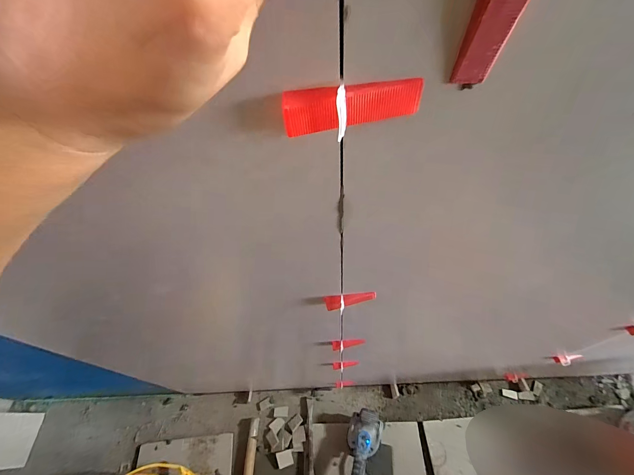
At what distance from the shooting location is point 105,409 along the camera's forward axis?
1101 millimetres

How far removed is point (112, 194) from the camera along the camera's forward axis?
851 mm

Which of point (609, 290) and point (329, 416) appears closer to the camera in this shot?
point (609, 290)

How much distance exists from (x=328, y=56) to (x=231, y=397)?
122.8 centimetres

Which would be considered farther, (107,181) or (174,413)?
(174,413)

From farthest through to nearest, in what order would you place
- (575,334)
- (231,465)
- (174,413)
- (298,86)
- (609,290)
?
(174,413), (231,465), (575,334), (609,290), (298,86)

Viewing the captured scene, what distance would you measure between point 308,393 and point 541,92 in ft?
3.913

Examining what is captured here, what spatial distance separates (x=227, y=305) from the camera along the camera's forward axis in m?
1.159

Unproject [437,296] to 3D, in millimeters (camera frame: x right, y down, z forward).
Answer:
(451, 220, 1109)

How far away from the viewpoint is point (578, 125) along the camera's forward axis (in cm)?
71.9

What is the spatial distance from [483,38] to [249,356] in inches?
47.38

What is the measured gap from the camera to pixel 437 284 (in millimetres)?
1102

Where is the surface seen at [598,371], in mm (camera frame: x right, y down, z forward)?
(1035, 493, 1087)

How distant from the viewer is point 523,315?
906mm

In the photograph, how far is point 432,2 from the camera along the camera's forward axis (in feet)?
0.475

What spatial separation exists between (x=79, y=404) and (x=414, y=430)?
1226mm

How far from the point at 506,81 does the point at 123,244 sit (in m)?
1.227

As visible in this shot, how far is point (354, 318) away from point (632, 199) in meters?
0.846

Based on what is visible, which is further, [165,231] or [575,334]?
[165,231]

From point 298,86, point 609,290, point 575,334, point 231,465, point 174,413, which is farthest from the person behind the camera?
point 174,413

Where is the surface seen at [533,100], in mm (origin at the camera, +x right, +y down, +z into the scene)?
(571, -362, 778)

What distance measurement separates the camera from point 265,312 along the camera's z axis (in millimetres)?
1183

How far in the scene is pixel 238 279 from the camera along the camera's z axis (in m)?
1.156
